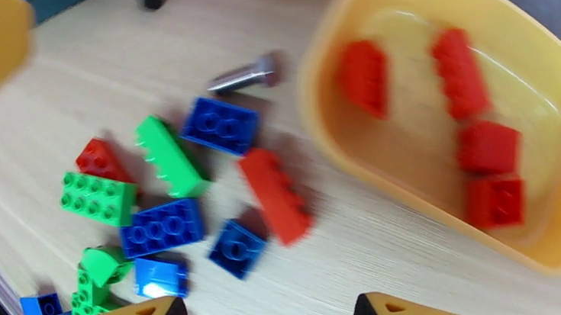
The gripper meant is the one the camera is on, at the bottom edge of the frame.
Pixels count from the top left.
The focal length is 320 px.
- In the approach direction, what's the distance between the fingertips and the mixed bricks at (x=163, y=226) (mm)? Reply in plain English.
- In the pointing direction, the distance still to close between the jaws and the mixed bricks at (x=163, y=226) is 112 mm.
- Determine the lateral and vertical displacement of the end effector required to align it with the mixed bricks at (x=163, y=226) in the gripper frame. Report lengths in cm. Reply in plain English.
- Aligning the claw with the mixed bricks at (x=163, y=226) in the tool frame takes 7.5 cm to the left and 6.1 cm down.
